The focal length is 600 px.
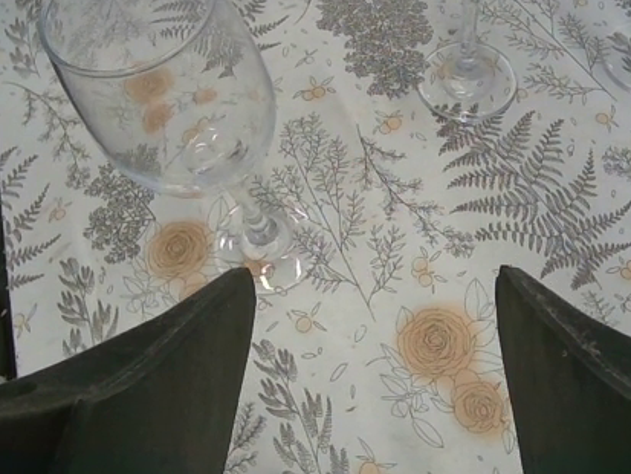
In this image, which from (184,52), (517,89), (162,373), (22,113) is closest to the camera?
(162,373)

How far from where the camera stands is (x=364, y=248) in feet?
1.210

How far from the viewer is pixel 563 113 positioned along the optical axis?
1.260 ft

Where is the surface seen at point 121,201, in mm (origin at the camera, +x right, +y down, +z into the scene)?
(-128, -24, 415)

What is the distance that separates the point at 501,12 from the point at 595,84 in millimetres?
92

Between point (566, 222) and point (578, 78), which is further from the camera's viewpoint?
point (578, 78)

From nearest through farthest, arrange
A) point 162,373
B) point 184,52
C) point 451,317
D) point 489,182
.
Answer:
point 162,373, point 184,52, point 451,317, point 489,182

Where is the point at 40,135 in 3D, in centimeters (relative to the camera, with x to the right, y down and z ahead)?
(-19.8, -7.4, 45.2)

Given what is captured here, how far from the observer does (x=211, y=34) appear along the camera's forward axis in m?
0.207

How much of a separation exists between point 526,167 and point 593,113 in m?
0.063

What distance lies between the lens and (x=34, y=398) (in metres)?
0.075

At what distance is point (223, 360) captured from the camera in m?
0.125

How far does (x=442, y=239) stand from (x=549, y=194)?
0.241 feet

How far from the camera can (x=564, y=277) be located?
0.339 meters

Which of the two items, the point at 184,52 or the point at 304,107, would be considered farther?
the point at 304,107

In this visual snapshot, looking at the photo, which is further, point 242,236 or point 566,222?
point 242,236

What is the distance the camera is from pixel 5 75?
0.485 metres

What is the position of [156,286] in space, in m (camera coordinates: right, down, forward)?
(-0.097, 0.030, 0.383)

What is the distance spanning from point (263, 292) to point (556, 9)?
0.297 m

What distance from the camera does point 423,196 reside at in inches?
14.84

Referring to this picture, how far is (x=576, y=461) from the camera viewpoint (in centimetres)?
8.8

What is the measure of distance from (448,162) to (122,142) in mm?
224

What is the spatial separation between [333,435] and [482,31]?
0.297m
